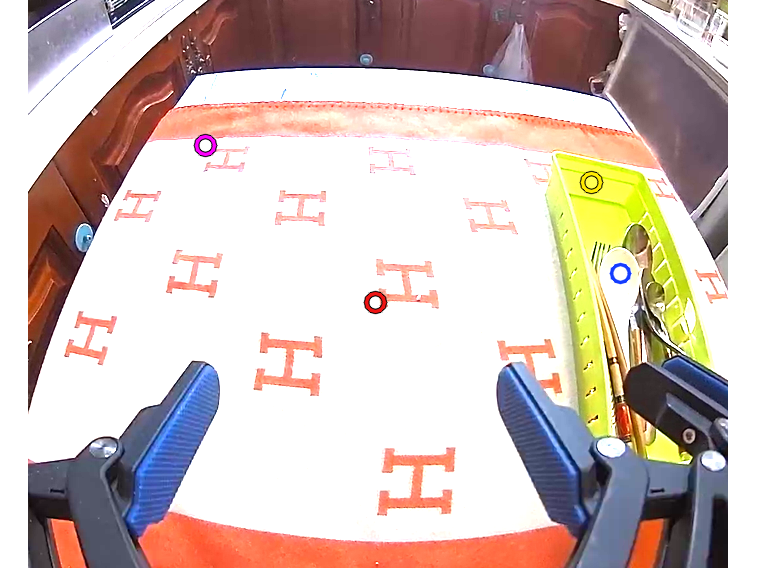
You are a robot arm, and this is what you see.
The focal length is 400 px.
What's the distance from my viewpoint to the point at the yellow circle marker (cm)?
36.7
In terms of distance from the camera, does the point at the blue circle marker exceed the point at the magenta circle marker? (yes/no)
no
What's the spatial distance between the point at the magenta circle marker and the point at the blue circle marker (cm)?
44.6
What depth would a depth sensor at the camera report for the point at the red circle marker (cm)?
30.2
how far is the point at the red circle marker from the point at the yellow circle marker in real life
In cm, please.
26.5
